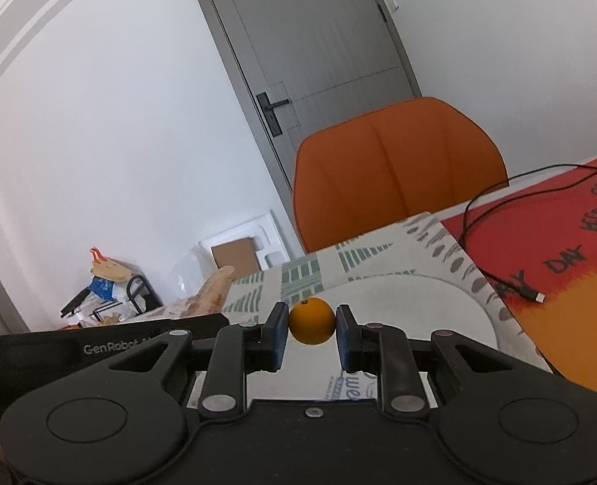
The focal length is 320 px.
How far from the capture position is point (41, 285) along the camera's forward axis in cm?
195.6

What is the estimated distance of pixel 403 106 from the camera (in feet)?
2.248

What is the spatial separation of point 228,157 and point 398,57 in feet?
3.383

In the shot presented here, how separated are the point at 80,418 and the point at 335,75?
166.2cm

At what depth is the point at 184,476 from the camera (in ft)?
0.124

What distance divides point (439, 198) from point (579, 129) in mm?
418

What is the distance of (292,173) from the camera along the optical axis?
163.0 cm

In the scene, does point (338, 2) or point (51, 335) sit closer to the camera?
point (51, 335)

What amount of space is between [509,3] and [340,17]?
3.365 feet

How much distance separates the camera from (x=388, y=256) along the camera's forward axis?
0.386 meters

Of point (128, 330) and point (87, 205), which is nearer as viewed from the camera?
point (128, 330)

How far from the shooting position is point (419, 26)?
1.088 metres

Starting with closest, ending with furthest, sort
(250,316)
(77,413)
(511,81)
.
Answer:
1. (77,413)
2. (250,316)
3. (511,81)

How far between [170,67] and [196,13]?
330 millimetres

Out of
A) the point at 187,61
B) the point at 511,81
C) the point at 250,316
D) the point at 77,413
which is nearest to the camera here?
the point at 77,413

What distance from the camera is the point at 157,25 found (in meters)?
1.339

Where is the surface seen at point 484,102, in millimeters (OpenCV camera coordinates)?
(648, -489, 911)

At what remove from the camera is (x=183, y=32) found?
1.359m

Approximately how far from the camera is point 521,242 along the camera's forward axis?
29.7cm

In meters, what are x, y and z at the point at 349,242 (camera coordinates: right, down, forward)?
(0.076, 0.001, 0.472)

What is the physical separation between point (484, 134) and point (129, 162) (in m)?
1.735

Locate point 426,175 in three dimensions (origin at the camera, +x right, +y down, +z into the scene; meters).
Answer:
(0.286, -0.150, 0.668)
